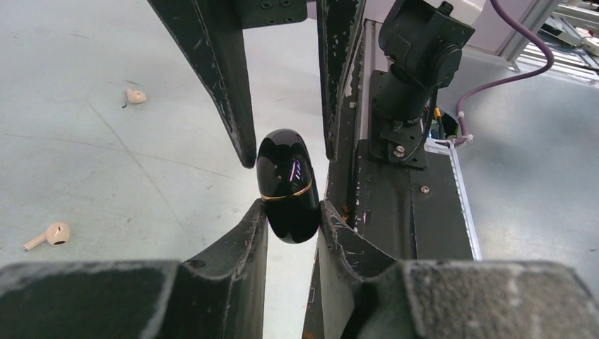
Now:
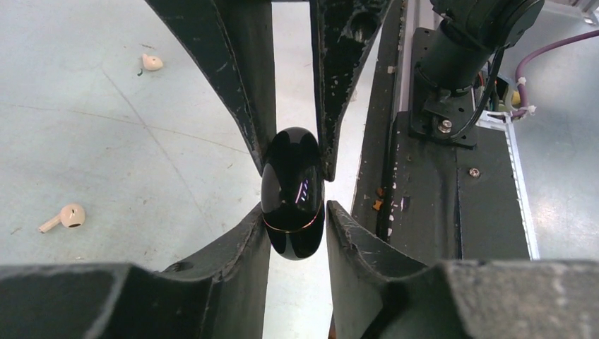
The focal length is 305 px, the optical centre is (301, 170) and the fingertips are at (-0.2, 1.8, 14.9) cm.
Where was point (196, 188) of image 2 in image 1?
[178, 207]
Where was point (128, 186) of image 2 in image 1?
[112, 206]
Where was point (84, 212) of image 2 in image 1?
[69, 230]
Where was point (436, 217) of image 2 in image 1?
[394, 228]
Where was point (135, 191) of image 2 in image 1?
[119, 210]
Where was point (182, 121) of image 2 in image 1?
[164, 148]
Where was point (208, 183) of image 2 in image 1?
[189, 203]
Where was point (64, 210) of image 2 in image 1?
[50, 228]
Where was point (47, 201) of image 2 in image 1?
[31, 221]
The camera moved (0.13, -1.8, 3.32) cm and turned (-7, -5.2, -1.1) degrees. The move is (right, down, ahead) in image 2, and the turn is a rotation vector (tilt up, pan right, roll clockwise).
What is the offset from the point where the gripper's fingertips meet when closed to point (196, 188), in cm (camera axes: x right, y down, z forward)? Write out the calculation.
In image 1: (178, 207)
Lens distortion: small
Corrected for the turn = (178, 207) rotated by (7, 5.2, 1.1) degrees = (210, 167)
Disparity in y = 167 - 188 = -21 px
Pixels from centre = 167 - 170 = -3 px
Depth = (focal length · move down - pixels from centre · move ahead) / disparity = (305 · (-1.8) - (-3) · 3.32) / (-21) = (-549 - (-9.96)) / (-21) = -539.04 / (-21) = 25.7 cm
Right of the camera = (x - centre x) · depth / focal length = (196 - 301) · 25.7 / 305 = -8.8 cm
Down from the camera = (y - centre y) · depth / focal length = (188 - 170) · 25.7 / 305 = 1.5 cm
Offset = (right, down, depth) - fingertips = (-8.8, 1.5, 25.7) - (-0.2, 1.8, 14.9) = (-8.6, -0.3, 10.8) cm
Between the fingers? no
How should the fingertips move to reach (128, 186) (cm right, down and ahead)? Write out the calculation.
In image 1: (112, 206)
Lens distortion: small
Corrected for the turn = (112, 206) rotated by (7, 5.2, 1.1) degrees = (149, 165)
Disparity in x = 149 - 128 = 21 px
Pixels from centre = 149 - 301 = -152 px
Depth = (focal length · move right - pixels from centre · move ahead) / disparity = (305 · 0.13 - (-152) · 3.32) / 21 = (39.65 - (-504.64)) / 21 = 544.29 / 21 = 25.9 cm
Right of the camera ≈ -14.8 cm
Down from the camera ≈ 1.4 cm
Offset = (right, down, depth) - fingertips = (-14.8, 1.4, 25.9) - (-0.2, 1.8, 14.9) = (-14.6, -0.4, 11.0) cm
Between the fingers? no
